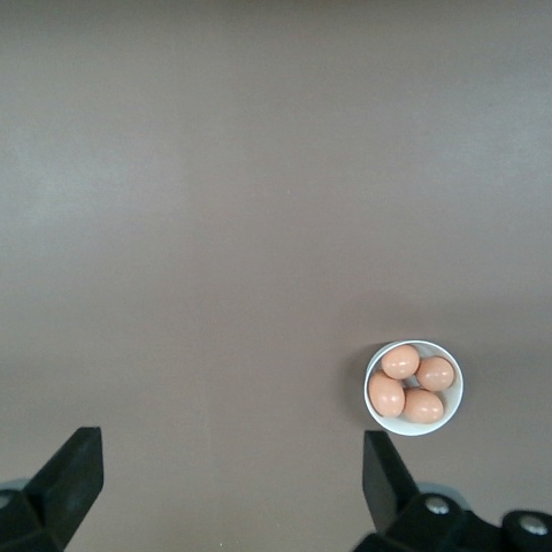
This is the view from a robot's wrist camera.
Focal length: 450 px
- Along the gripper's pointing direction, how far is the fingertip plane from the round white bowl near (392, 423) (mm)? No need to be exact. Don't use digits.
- Three hundred sixty millimetres
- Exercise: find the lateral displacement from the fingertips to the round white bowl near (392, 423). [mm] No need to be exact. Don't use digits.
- One hundred sixty-nine millimetres right
